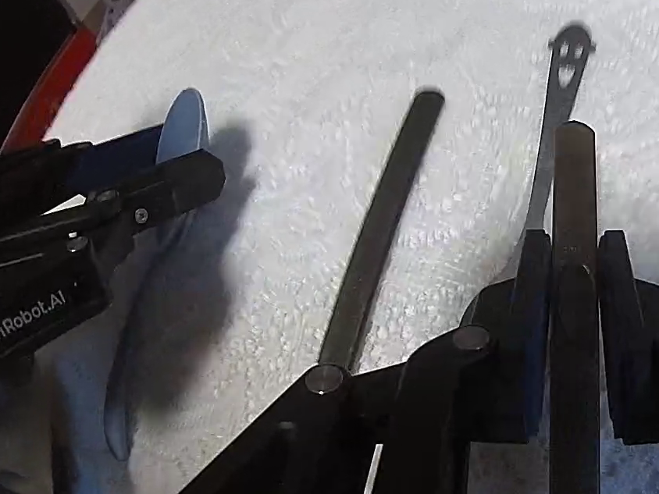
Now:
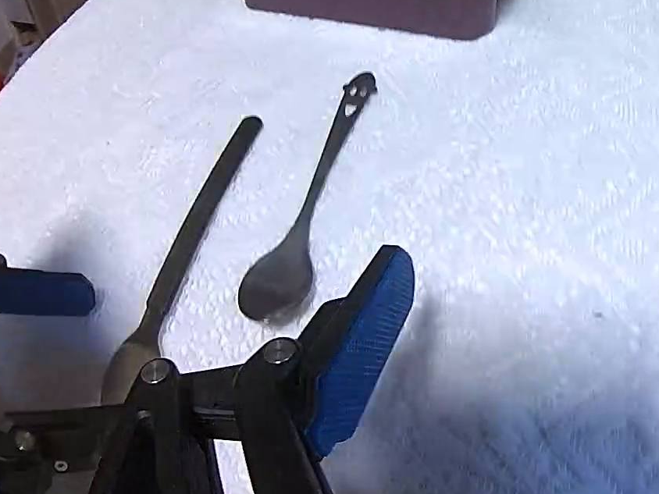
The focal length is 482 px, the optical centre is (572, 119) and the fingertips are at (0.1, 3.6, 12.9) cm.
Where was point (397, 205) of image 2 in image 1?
[654, 210]
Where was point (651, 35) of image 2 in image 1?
out of view
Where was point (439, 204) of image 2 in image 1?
out of view
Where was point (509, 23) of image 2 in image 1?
out of view
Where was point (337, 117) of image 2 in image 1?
[550, 86]
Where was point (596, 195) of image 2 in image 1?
out of view
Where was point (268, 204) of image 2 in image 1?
[473, 213]
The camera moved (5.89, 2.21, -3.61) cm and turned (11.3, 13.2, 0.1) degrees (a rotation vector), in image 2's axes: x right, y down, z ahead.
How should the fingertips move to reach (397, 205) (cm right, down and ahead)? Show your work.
Same point in image 1: (654, 210)
Lens distortion: too large to triangulate
Estimated depth ≈ 17.1 cm
Right of the camera ≈ -6.6 cm
Down from the camera ≈ 3.2 cm
From the fingertips = (right, down, depth) - fingertips = (-6.6, 3.2, 17.1) - (0.1, 3.6, 12.9) = (-6.7, -0.4, 4.2) cm
If I closed now, would that point be between the fingertips? no
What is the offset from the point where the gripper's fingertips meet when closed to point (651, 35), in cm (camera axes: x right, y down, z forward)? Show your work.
Same point in image 1: out of view, so can't triangulate
Estimated depth ≈ 27.4 cm
Right of the camera ≈ 4.6 cm
Down from the camera ≈ -4.9 cm
From the fingertips = (right, down, depth) - fingertips = (4.6, -4.9, 27.4) - (0.1, 3.6, 12.9) = (4.5, -8.5, 14.5) cm
If I closed now, would that point be between the fingertips? no
